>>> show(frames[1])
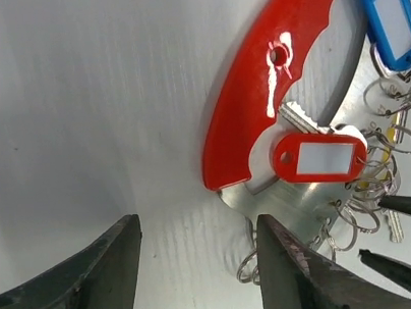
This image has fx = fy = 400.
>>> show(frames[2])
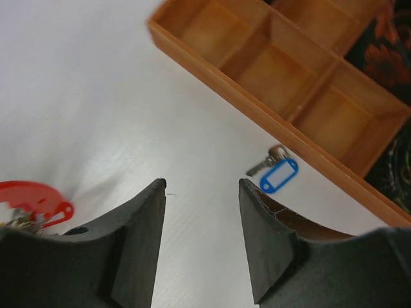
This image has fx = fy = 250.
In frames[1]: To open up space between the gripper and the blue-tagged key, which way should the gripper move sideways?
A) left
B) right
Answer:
A
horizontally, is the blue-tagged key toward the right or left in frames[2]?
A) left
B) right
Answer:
B
